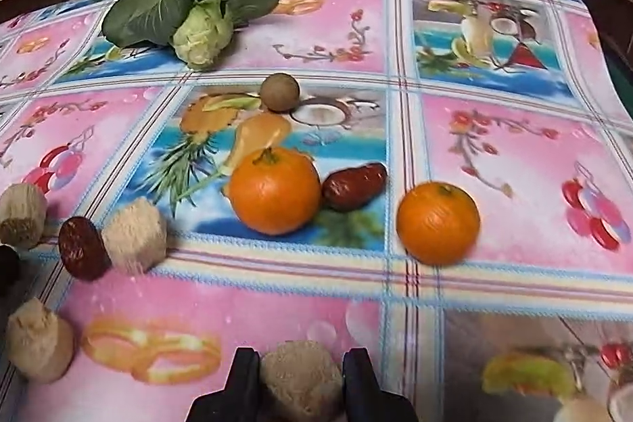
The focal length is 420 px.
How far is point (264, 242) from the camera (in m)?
0.165
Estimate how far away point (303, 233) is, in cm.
16.7
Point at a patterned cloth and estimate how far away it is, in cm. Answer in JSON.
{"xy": [582, 339], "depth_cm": 12.9}
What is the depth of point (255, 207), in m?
0.154
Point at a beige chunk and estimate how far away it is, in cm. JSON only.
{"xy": [300, 372], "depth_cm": 11.2}
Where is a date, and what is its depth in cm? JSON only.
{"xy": [349, 189], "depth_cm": 16.7}
